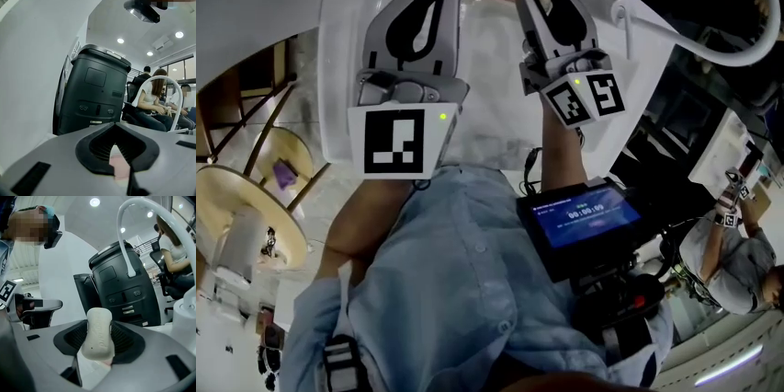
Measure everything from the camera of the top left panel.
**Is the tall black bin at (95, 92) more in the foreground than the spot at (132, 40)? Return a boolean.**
true

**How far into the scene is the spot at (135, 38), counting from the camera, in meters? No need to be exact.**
Its depth is about 3.02 meters.

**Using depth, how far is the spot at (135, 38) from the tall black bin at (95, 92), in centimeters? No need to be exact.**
That's roughly 500 centimeters.

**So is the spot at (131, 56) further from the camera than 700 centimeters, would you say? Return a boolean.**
false

